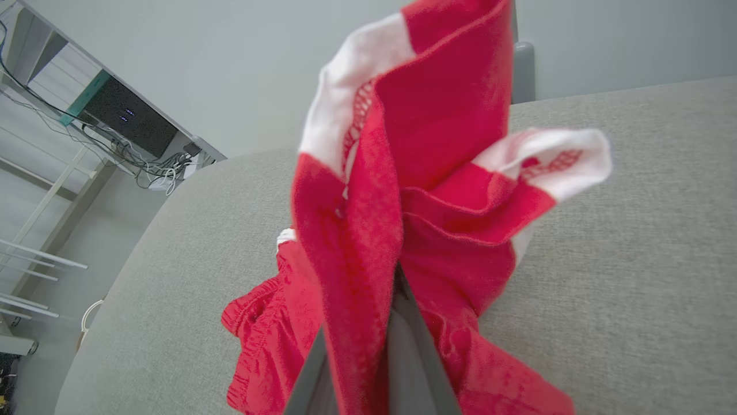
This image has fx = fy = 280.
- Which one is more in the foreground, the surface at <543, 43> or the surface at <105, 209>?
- The surface at <543, 43> is nearer the lens.
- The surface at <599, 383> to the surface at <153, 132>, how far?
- 194.8cm or so.
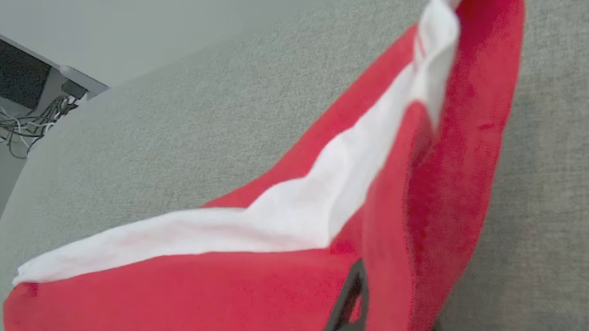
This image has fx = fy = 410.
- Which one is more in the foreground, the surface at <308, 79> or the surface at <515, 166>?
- The surface at <515, 166> is nearer the lens.
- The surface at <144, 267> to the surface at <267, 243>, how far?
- 7.9cm or so.
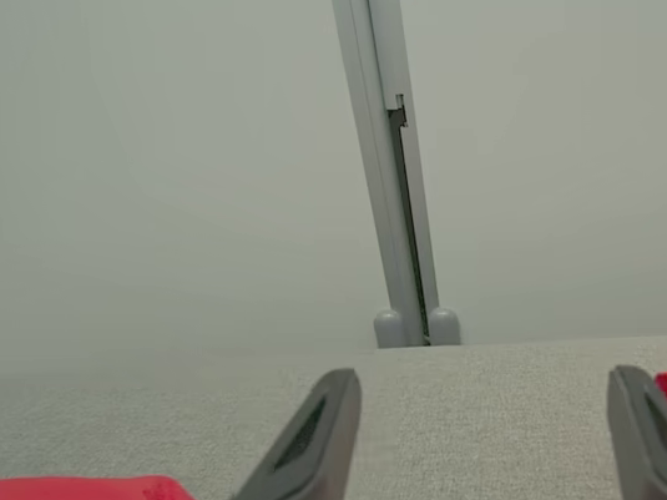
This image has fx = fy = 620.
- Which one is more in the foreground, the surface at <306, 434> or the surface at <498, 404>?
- The surface at <306, 434> is nearer the lens.
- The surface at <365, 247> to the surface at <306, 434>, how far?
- 68.9cm or so.
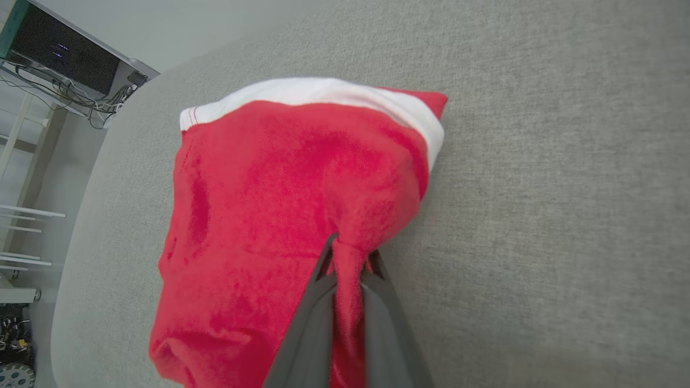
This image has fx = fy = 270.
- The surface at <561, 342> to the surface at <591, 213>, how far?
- 5.1cm or so.
